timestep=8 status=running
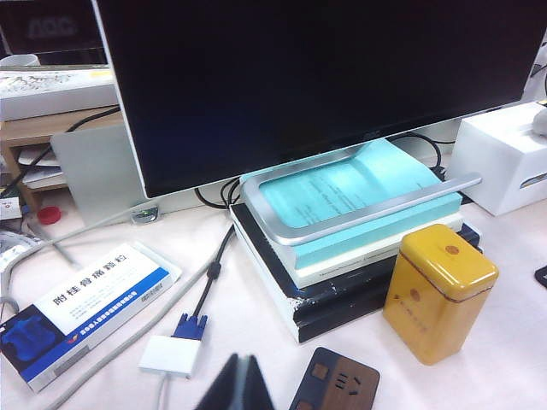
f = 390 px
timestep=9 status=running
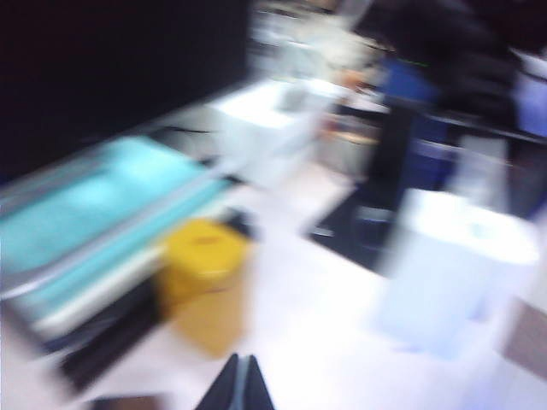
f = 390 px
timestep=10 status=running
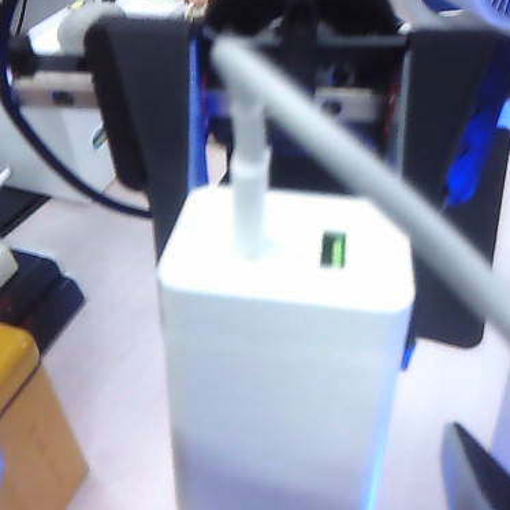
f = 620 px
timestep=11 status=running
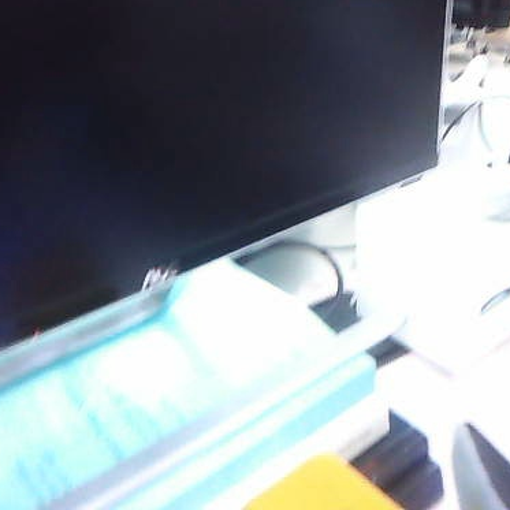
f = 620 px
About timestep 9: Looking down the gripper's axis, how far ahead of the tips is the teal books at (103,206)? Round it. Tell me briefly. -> About 34 cm, forward only.
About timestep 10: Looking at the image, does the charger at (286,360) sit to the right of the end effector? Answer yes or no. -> yes
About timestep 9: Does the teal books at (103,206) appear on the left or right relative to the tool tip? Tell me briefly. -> Left, as far as I can tell.
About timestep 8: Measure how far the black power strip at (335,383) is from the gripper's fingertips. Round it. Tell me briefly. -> Roughly 33 cm.
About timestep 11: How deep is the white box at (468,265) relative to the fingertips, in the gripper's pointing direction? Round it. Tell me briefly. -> 33 cm from the fingertips.
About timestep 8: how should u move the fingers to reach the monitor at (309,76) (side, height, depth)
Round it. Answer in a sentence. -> The fingertips need to go 3 cm to the right, 1 cm up and 33 cm forward.
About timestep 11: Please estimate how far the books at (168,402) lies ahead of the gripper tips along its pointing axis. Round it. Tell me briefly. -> About 20 cm.
